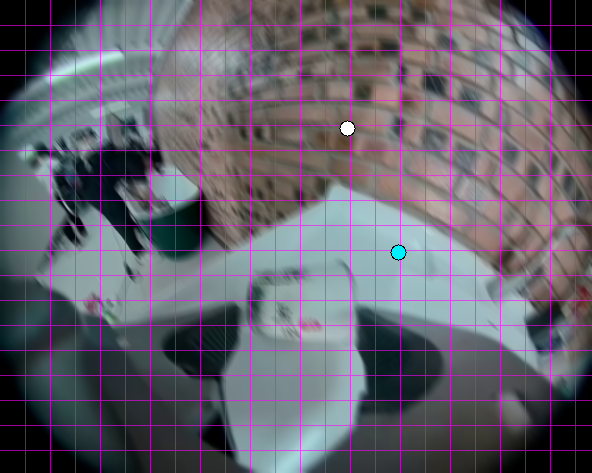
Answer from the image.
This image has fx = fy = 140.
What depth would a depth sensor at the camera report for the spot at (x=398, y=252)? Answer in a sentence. It's 24.0 centimeters away.
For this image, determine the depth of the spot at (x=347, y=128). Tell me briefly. 26.9 centimeters, roughly.
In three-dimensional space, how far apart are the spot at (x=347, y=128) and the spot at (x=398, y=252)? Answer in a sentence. That's roughly 29.6 centimeters.
